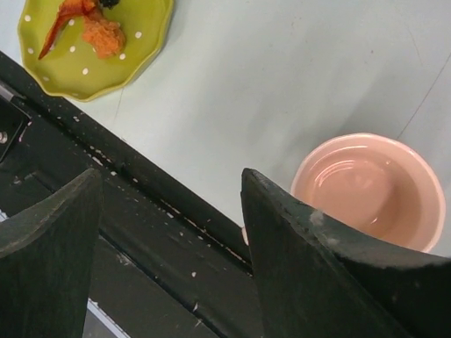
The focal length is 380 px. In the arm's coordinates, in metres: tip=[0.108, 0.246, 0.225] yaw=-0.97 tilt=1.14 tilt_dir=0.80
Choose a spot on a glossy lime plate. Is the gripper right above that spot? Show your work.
Glossy lime plate: pixel (75, 75)
Where the gripper would land: (266, 199)
Gap right in the picture ≈ -0.202 m
Gap up in the picture ≈ 0.141 m
Picture right, in the arm's axes = (cos(yaw), sin(yaw)) = (cos(-0.97), sin(-0.97)) = (0.565, -0.825)
Picture up, in the arm's axes = (-sin(yaw), cos(yaw)) = (0.825, 0.565)
Move = gap right × picture right + gap up × picture up = -0.202 × (0.565, -0.825) + 0.141 × (0.825, 0.565) = (0.002, 0.246) m
Target = tip + move = (0.108, 0.246) + (0.002, 0.246) = (0.110, 0.492) m
Length of the move = √(0.002² + 0.246²) = 0.246 m
Lined up (within 0.02 m)? 0.246 ≥ 0.02, so no
